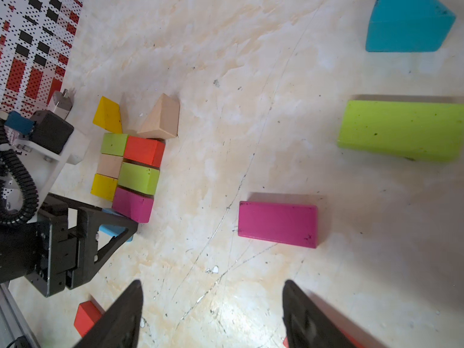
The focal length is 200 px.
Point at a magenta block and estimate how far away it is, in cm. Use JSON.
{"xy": [283, 223], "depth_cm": 15.5}
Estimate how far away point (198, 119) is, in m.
0.24
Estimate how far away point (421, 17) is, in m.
0.12
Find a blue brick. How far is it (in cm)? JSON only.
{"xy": [410, 25], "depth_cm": 12.6}
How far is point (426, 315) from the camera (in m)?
0.12
